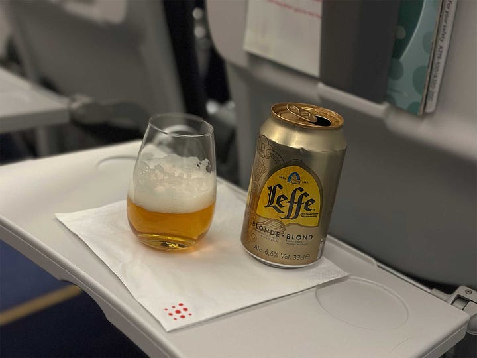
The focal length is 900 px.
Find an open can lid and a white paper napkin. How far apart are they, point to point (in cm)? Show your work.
Open can lid: at (307, 115), depth ≈ 64.6 cm
White paper napkin: at (195, 269), depth ≈ 65.3 cm
Difference across the image ≈ 13.7 cm
Depth difference = 65.3 − 64.6 = 0.7 cm
Straight-line distance = √(difference across the image² + depth difference²) = √(13.7² + 0.7²) = 13.7 cm
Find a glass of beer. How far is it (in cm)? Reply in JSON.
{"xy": [173, 182], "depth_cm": 65.7}
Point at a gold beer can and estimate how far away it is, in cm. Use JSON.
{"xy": [293, 185], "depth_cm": 62.8}
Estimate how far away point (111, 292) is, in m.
0.608
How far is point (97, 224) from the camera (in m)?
0.690
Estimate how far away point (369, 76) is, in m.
0.693
